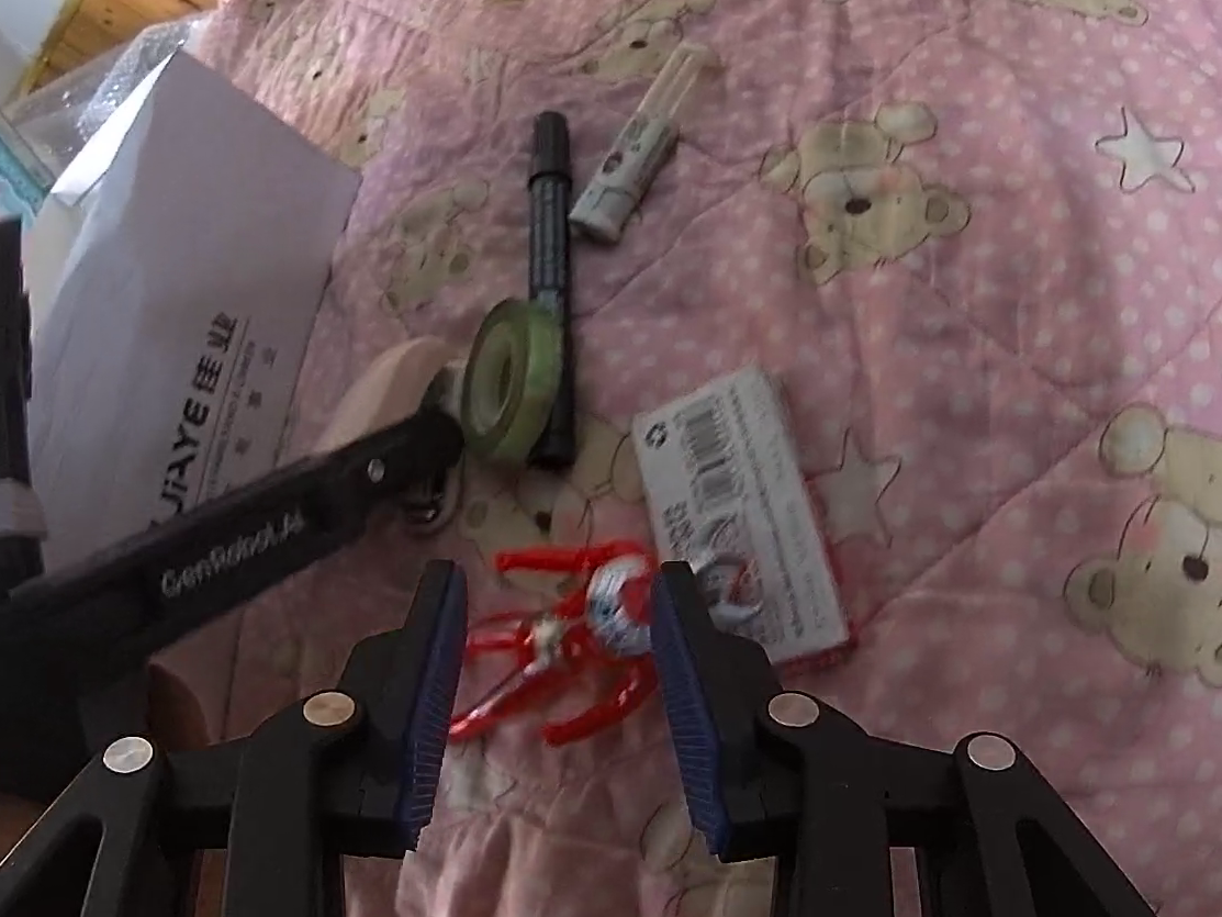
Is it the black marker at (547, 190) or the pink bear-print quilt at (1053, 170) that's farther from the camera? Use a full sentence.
Measured from the camera, the farther of the black marker at (547, 190) and the pink bear-print quilt at (1053, 170) is the black marker.

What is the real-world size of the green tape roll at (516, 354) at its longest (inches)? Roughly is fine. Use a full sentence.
The maximum extent of the green tape roll at (516, 354) is roughly 2 inches.

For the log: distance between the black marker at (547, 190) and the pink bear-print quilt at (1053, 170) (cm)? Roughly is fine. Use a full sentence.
The black marker at (547, 190) and the pink bear-print quilt at (1053, 170) sit about 16 centimeters from each other.

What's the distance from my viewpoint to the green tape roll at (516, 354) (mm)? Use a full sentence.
The green tape roll at (516, 354) lies at roughly 189 millimeters from the camera.

